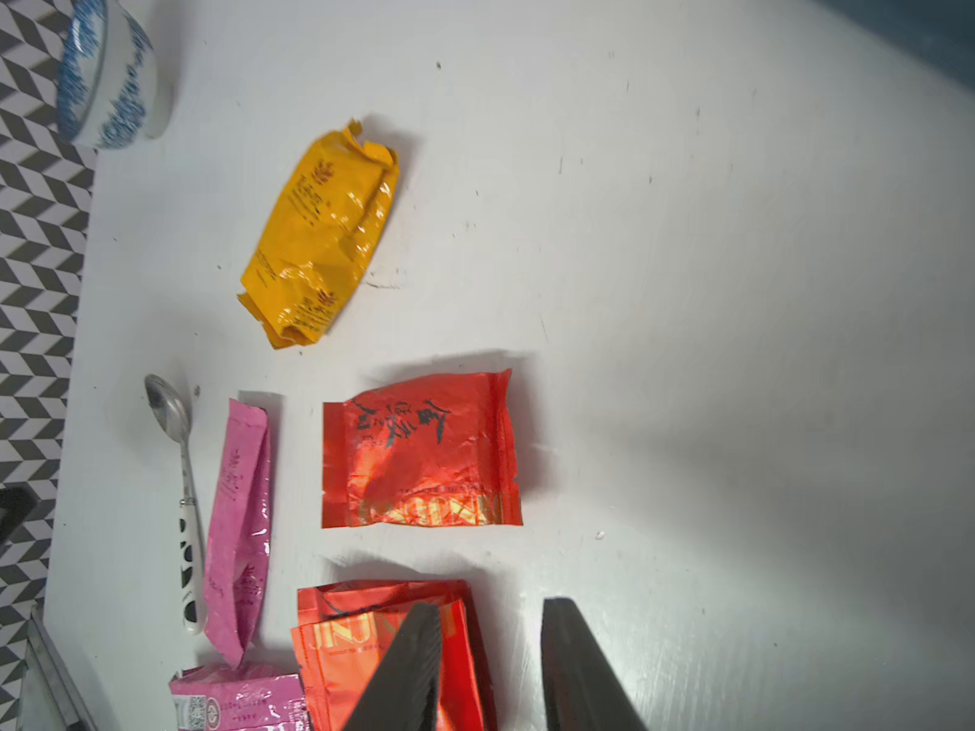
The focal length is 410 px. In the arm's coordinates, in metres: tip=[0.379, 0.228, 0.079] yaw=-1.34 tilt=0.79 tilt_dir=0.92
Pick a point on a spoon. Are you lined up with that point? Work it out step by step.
Spoon: pixel (167, 406)
Going straight down, the gripper lands at: (555, 546)
Offset right in the picture ≈ -0.303 m
Offset up in the picture ≈ 0.053 m
Picture right, in the arm's axes = (cos(yaw), sin(yaw)) = (cos(-1.34), sin(-1.34)) = (0.229, -0.973)
Picture up, in the arm's axes = (-sin(yaw), cos(yaw)) = (0.973, 0.229)
Move = offset right * picture right + offset up * picture up = -0.303 * (0.229, -0.973) + 0.053 * (0.973, 0.229) = (-0.018, 0.307) m
Goal = tip + move = (0.379, 0.228) + (-0.018, 0.307) = (0.361, 0.535) m
Length of the move = sqrt((-0.018)^2 + 0.307^2) = 0.308 m
Lined up (within 0.02 m)? 0.308 >= 0.02, so no
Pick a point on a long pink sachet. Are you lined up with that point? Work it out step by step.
Long pink sachet: pixel (240, 521)
Going straight down, the gripper lands at: (555, 546)
Offset right in the picture ≈ -0.187 m
Offset up in the picture ≈ -0.013 m (as if seen from straight overhead; perspective puts the point's pixel above the landing spot)
Picture right, in the arm's axes = (cos(yaw), sin(yaw)) = (cos(-1.34), sin(-1.34)) = (0.229, -0.973)
Picture up, in the arm's axes = (-sin(yaw), cos(yaw)) = (0.973, 0.229)
Move = offset right * picture right + offset up * picture up = -0.187 * (0.229, -0.973) + (-0.013) * (0.973, 0.229) = (-0.055, 0.179) m
Goal = tip + move = (0.379, 0.228) + (-0.055, 0.179) = (0.324, 0.407) m
Length of the move = sqrt((-0.055)^2 + 0.179^2) = 0.187 m
Lined up (within 0.02 m)? 0.187 >= 0.02, so no
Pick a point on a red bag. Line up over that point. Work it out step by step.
Red bag: pixel (419, 449)
Going straight down, the gripper lands at: (555, 546)
Offset right in the picture ≈ -0.049 m
Offset up in the picture ≈ 0.031 m
Picture right, in the arm's axes = (cos(yaw), sin(yaw)) = (cos(-1.34), sin(-1.34)) = (0.229, -0.973)
Picture up, in the arm's axes = (-sin(yaw), cos(yaw)) = (0.973, 0.229)
Move = offset right * picture right + offset up * picture up = -0.049 * (0.229, -0.973) + 0.031 * (0.973, 0.229) = (0.019, 0.055) m
Goal = tip + move = (0.379, 0.228) + (0.019, 0.055) = (0.398, 0.283) m
Length of the move = sqrt(0.019^2 + 0.055^2) = 0.058 m
Lined up before moving (within 0.02 m)? 0.058 >= 0.02, so no
